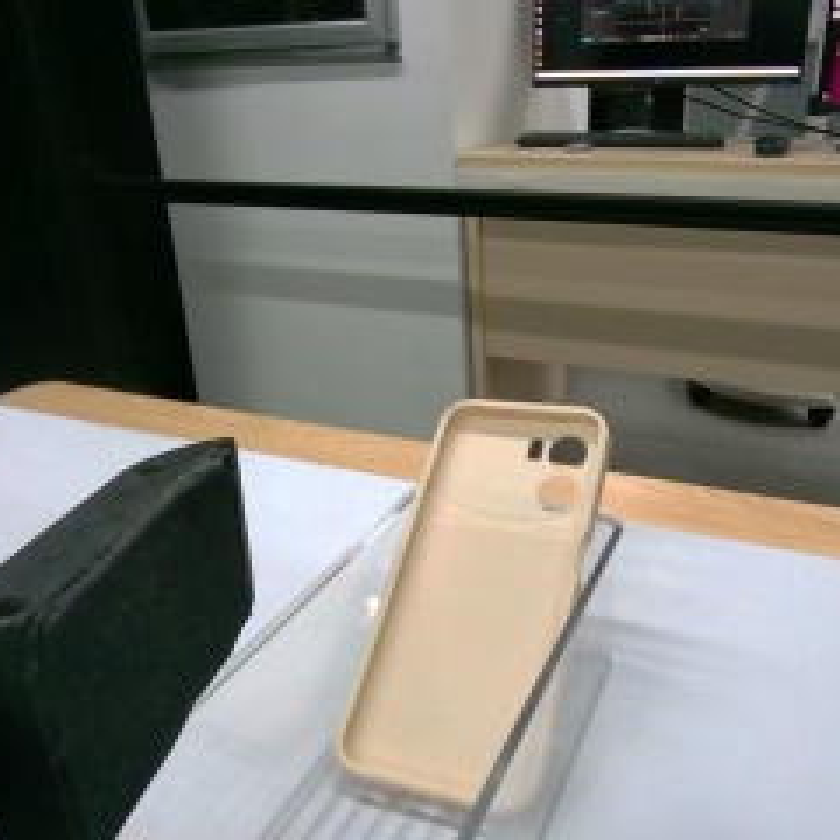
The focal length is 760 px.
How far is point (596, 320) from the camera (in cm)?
153.2
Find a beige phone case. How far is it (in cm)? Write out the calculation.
Position in the image: (484, 579)
Edges: (417, 788), (541, 409)
Span in pixels = sqrt((541 - 417)^2 + (788 - 409)^2) = 399 px
Physical span ≈ 16.5 cm
Depth = focal length * physical span / span in pixels = 760 * 16.5 / 399 = 31.4 cm
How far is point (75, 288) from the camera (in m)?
1.48
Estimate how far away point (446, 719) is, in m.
0.28
